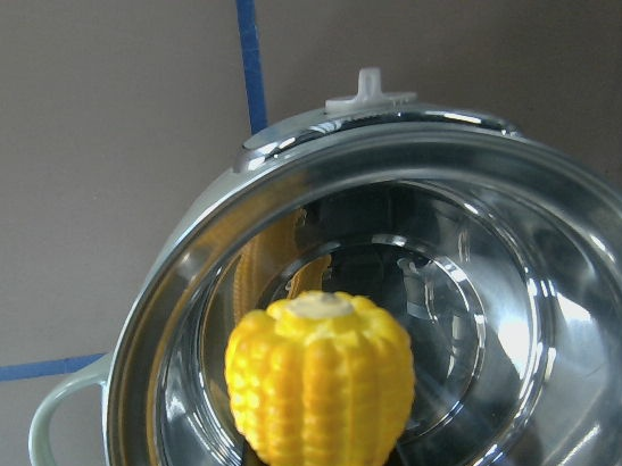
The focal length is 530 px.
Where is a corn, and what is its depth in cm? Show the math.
Pixel: (320, 375)
Edge pixels: (234, 418), (407, 418)
Size in pixels = 407 - 234 = 173 px
Physical size ≈ 4.5 cm
Distance from the camera = focal length * physical size / size in pixels = 530 * 4.5 / 173 = 13.8 cm
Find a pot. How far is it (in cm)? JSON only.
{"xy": [524, 241], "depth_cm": 25.7}
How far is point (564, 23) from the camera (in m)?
0.299
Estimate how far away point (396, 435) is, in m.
0.138
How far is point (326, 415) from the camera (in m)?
0.127
